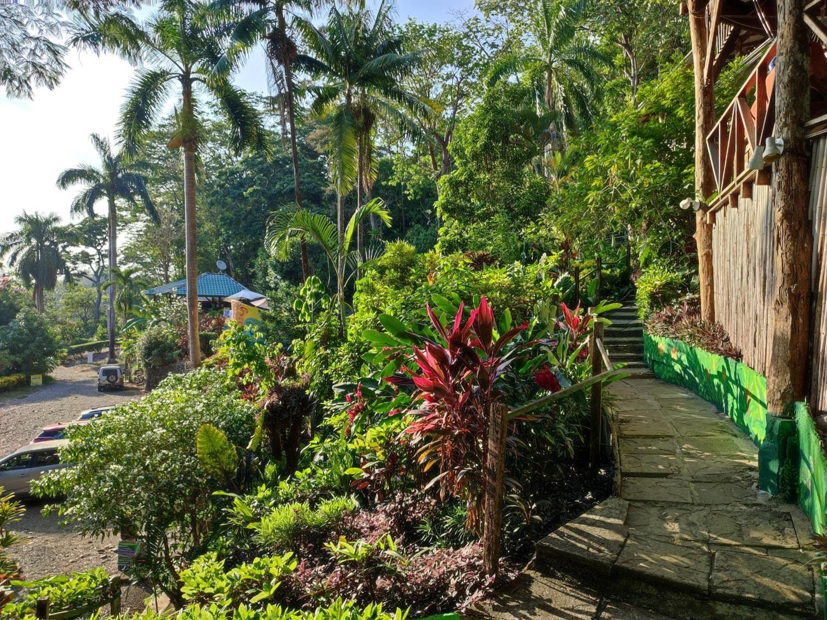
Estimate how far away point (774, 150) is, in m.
3.348
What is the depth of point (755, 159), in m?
3.652
